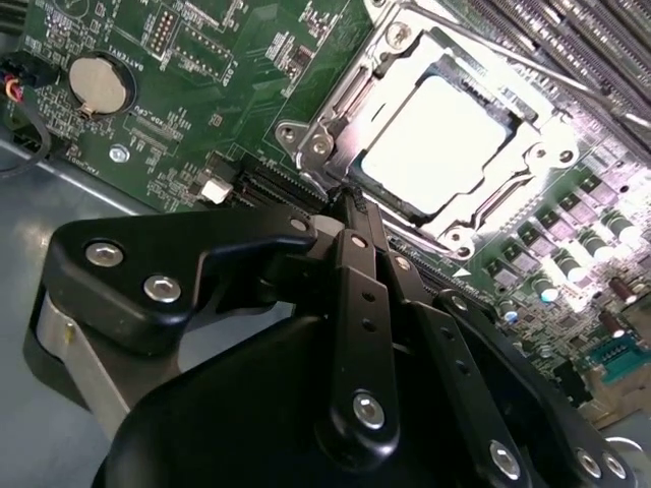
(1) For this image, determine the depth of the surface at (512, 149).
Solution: It's roughly 6.0 in from the lens.
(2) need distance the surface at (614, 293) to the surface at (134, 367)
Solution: Best guess: 8.5 in.
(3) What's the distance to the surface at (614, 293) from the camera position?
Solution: Depth: 7.7 in.
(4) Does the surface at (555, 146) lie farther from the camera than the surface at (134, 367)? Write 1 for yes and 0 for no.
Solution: 1
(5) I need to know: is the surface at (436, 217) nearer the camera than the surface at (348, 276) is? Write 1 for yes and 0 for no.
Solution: 0
